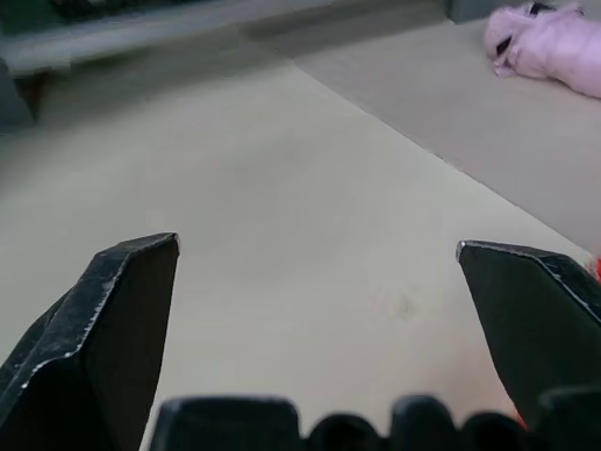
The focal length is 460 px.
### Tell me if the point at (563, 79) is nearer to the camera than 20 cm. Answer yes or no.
No.

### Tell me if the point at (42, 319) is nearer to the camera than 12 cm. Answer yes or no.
Yes.

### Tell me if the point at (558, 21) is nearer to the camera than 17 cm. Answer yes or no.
No.

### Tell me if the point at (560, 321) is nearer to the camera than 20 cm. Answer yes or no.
Yes.

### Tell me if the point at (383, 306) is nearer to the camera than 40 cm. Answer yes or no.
Yes.

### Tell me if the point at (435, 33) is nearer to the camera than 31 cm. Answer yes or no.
No.

